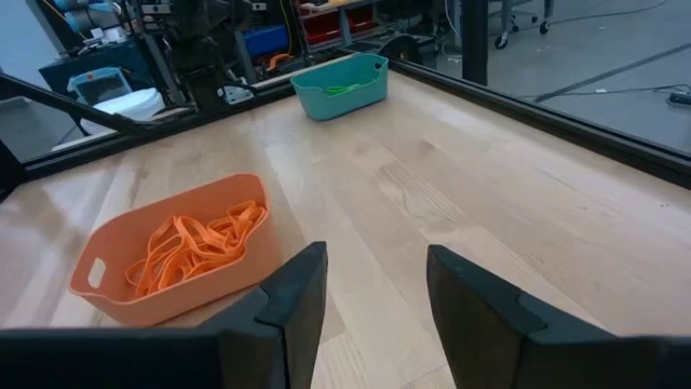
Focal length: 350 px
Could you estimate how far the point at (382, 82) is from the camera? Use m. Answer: 0.565
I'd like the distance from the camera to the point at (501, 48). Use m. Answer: 3.512
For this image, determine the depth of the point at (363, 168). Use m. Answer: 0.418
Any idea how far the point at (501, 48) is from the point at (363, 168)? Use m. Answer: 3.754
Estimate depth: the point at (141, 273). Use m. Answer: 0.303
